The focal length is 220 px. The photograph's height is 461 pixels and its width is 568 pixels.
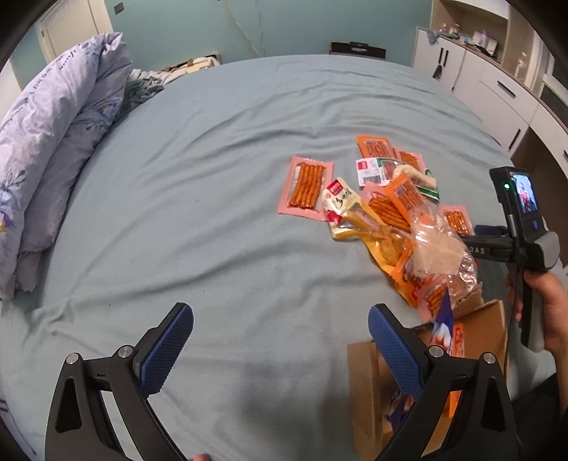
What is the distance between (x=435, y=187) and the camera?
27.7 centimetres

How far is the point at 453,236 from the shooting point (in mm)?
151

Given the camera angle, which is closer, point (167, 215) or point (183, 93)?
point (167, 215)

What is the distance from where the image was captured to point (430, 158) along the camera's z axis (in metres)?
0.32

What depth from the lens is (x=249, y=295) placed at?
0.23 metres

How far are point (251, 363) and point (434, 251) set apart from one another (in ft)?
0.67

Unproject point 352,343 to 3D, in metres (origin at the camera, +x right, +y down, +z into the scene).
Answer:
(0.073, 0.104, 0.200)

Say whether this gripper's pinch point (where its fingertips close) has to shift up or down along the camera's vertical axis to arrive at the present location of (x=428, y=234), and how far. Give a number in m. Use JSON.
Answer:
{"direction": "up", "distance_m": 0.041}

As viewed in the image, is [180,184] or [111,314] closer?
[111,314]

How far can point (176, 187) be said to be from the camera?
0.32m

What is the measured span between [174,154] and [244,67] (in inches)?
20.31

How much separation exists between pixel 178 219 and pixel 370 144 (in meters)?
0.33

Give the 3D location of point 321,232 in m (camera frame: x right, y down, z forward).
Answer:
(0.048, -0.011, 0.263)

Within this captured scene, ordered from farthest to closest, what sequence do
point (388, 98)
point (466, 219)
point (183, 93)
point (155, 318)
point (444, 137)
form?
point (183, 93)
point (388, 98)
point (444, 137)
point (466, 219)
point (155, 318)

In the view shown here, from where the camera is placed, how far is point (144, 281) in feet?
0.80

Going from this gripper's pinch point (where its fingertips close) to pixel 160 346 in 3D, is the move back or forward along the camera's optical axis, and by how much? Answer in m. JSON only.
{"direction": "back", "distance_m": 0.058}

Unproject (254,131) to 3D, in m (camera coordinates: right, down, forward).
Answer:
(-0.050, -0.203, 0.368)

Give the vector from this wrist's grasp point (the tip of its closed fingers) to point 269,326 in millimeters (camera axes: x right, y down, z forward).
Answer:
(-11, 53, 84)

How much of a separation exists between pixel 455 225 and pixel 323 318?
0.24 metres

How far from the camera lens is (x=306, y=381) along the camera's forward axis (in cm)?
18.5

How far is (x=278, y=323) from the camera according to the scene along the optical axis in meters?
0.22

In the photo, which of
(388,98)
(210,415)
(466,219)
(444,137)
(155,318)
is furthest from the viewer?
(388,98)

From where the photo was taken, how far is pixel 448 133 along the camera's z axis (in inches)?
13.95

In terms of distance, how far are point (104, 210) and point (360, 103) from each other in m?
0.58

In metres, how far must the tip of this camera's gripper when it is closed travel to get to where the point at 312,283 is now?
0.11

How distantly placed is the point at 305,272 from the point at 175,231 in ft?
0.60
